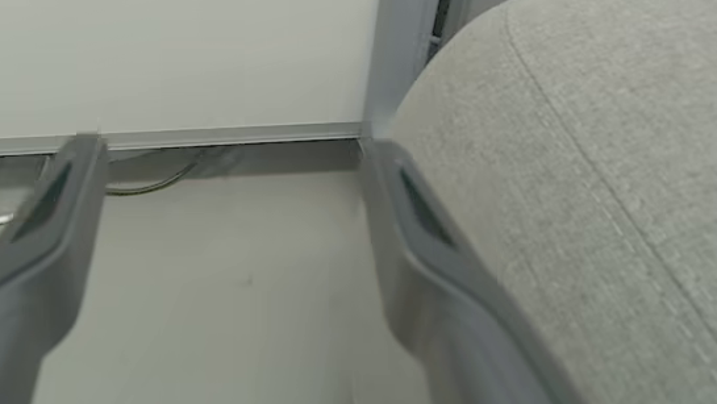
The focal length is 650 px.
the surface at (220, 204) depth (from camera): 25 in
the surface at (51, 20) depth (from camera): 19 in
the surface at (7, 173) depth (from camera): 25 in
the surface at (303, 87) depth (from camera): 23 in
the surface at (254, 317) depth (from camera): 22 in
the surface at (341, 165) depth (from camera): 28 in
